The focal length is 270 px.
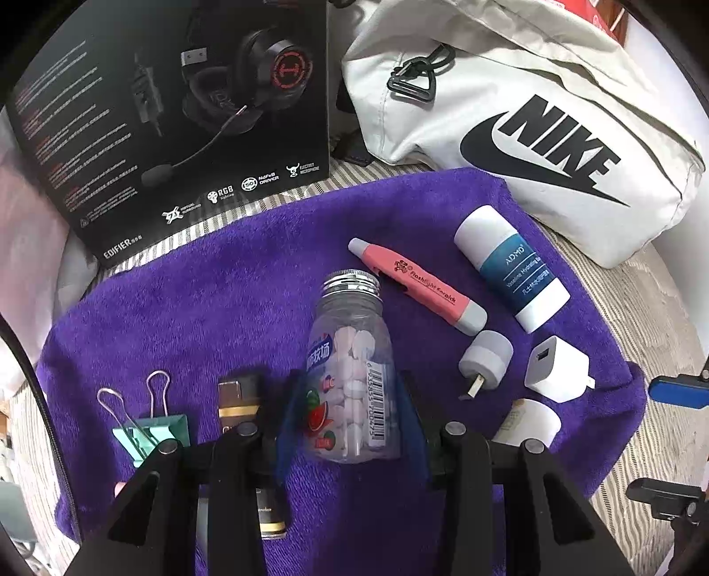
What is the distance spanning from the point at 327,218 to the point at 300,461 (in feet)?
0.412

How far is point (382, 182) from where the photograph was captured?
5.87 inches

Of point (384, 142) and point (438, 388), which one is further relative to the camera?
point (384, 142)

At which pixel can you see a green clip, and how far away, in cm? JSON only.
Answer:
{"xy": [151, 430], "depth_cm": 9.1}

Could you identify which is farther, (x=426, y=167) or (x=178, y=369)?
(x=426, y=167)

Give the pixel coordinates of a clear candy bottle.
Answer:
(352,368)

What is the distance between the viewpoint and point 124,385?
115 millimetres

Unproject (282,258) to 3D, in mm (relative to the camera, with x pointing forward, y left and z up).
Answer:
(148, 38, 28)

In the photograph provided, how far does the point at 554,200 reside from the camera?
14.8 cm

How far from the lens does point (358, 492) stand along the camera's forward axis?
10.3cm

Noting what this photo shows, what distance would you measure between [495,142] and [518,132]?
1.9 centimetres

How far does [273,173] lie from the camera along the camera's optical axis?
0.178m

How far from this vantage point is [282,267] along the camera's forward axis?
0.491 feet

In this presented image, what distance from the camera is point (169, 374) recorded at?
0.123 meters

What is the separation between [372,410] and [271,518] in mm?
69

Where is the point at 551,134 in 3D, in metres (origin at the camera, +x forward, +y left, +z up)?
(0.114, -0.133, 0.115)

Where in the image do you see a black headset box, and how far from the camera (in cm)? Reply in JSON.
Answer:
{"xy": [186, 110], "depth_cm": 10.6}

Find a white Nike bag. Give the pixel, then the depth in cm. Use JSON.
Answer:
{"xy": [532, 132], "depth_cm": 12.1}

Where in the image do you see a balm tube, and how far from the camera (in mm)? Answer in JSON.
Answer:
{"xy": [510, 265], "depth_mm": 128}

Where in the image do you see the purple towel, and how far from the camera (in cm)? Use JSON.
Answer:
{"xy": [248, 301], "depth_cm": 14.3}

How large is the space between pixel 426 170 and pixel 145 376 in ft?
0.864

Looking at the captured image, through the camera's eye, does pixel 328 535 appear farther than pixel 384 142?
No

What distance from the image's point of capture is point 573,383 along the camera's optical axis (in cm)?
10.1
